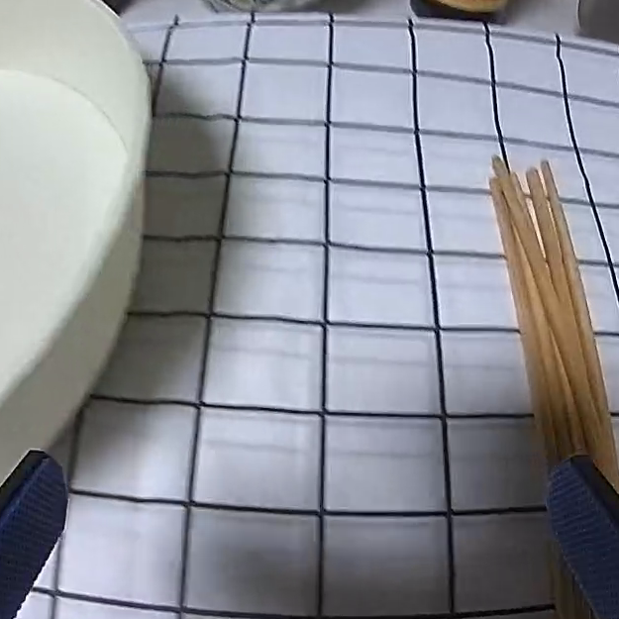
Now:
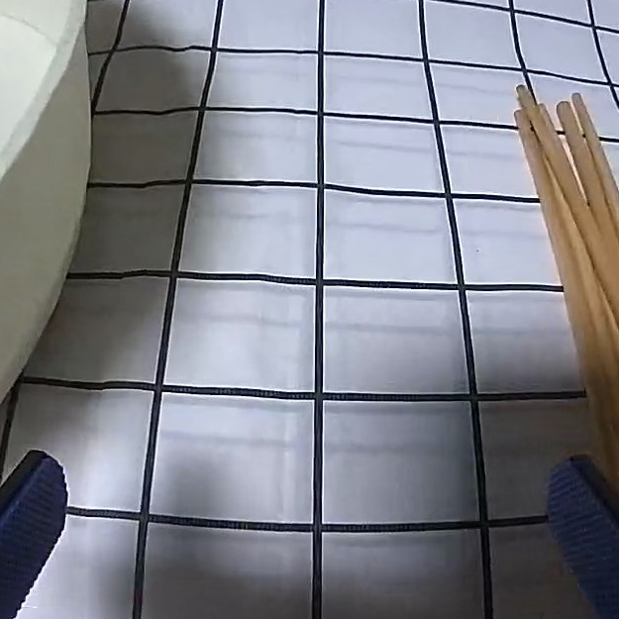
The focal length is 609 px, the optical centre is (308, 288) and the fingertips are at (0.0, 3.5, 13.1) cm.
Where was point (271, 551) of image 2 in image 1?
[285, 531]
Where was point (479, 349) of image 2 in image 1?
[450, 379]
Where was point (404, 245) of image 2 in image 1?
[394, 293]
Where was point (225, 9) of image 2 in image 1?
[247, 81]
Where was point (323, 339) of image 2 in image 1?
[327, 369]
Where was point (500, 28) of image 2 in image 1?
[482, 100]
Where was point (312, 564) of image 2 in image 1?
[317, 541]
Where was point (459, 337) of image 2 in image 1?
[434, 369]
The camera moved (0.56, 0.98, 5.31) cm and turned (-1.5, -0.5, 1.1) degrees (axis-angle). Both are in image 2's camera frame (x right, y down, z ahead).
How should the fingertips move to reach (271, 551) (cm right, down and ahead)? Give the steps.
In image 1: (285, 531)
Lens distortion: significant, but it mostly cancels in the depth
With the camera's turn undone = (285, 531) rotated by (1.5, 0.5, -1.1) degrees = (295, 513)
Parallax in y = 513 - 551 = -38 px
Pixels from centre = 513 - 288 = 225 px
Depth = (focal length · move down - pixels from centre · move ahead) / parallax = (609 · 0.98 - 225 · 5.31) / (-38) = (596.82 - 1194.75) / (-38) = -597.93 / (-38) = 15.7 cm
Right of the camera ≈ -1.0 cm
Down from the camera ≈ 7.2 cm
From the fingertips = (right, down, depth) - fingertips = (-1.0, 7.2, 15.7) - (0.0, 3.5, 13.1) = (-1.0, 3.7, 2.6) cm
Between the fingers? no
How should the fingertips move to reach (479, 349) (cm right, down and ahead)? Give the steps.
In image 1: (450, 379)
Lens distortion: too large to triangulate
Depth ≈ 18.7 cm
Right of the camera ≈ 5.4 cm
Down from the camera ≈ 1.9 cm
From the fingertips = (right, down, depth) - fingertips = (5.4, 1.9, 18.7) - (0.0, 3.5, 13.1) = (5.4, -1.6, 5.6) cm
Between the fingers? no
